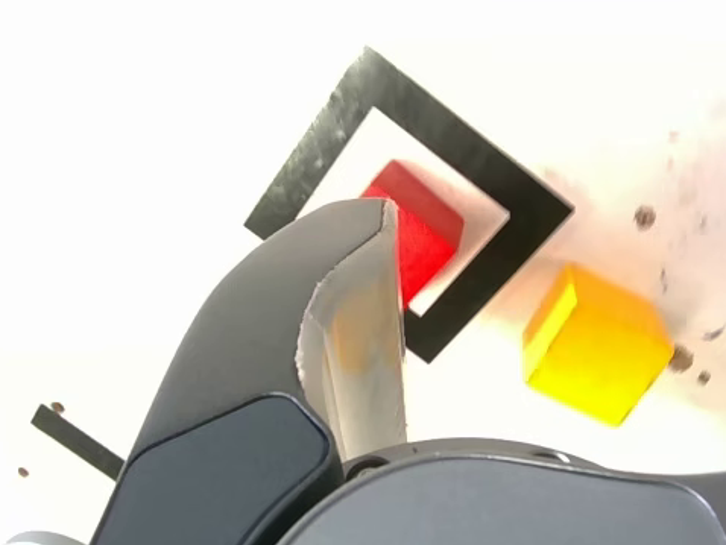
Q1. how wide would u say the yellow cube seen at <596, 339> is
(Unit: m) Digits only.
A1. 0.052

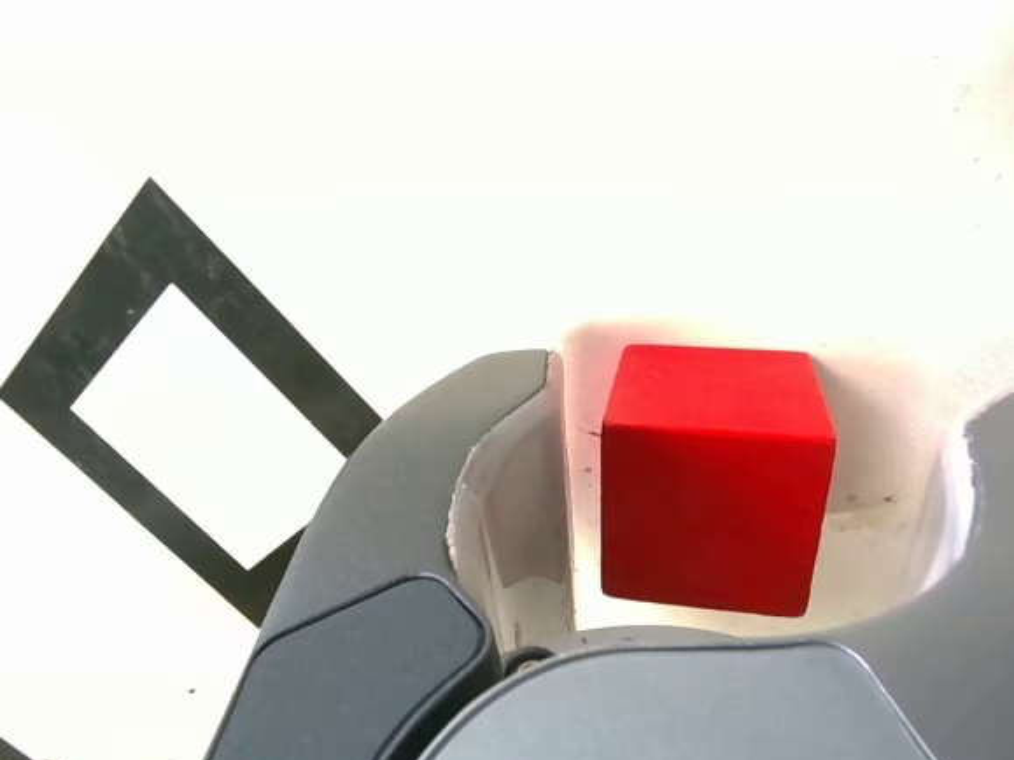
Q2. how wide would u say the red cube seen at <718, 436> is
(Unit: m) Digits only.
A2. 0.039

